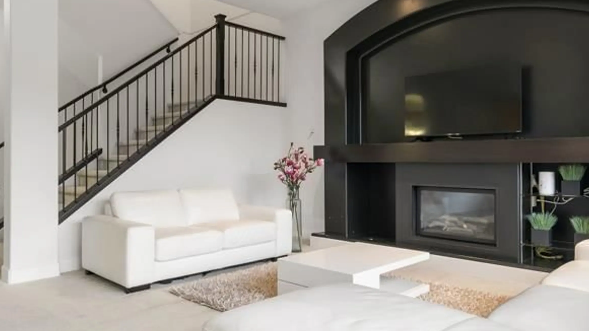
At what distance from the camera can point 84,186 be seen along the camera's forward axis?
5001 mm

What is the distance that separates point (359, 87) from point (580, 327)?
13.2 ft

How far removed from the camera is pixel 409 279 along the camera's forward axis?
13.0 ft

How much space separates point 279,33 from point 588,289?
5.47 meters

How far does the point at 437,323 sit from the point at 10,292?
3.06m

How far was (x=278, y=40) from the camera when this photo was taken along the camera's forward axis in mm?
6363

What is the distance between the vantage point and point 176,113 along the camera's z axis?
6.42m

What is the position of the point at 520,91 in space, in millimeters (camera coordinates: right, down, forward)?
(1891, -623, 4244)

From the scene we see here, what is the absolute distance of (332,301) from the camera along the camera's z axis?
182 centimetres

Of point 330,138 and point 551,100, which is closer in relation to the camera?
point 551,100

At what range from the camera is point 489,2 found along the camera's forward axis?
4.49 meters

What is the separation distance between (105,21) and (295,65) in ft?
8.46

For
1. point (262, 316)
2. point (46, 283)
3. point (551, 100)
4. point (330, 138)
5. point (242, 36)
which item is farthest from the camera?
point (242, 36)

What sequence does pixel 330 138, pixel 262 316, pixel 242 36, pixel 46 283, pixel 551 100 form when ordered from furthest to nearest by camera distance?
1. pixel 242 36
2. pixel 330 138
3. pixel 551 100
4. pixel 46 283
5. pixel 262 316

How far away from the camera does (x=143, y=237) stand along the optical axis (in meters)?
3.46

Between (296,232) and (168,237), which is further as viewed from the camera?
(296,232)

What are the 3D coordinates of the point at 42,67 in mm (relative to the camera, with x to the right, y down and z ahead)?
(-2059, -797, 3713)

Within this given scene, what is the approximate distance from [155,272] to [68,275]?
885 mm

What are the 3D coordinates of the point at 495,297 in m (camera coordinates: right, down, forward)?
(1.39, 0.92, 3.46)

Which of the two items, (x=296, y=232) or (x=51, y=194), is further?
(x=296, y=232)

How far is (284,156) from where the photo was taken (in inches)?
243

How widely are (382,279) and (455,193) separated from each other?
4.93ft

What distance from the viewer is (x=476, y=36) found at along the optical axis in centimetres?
464
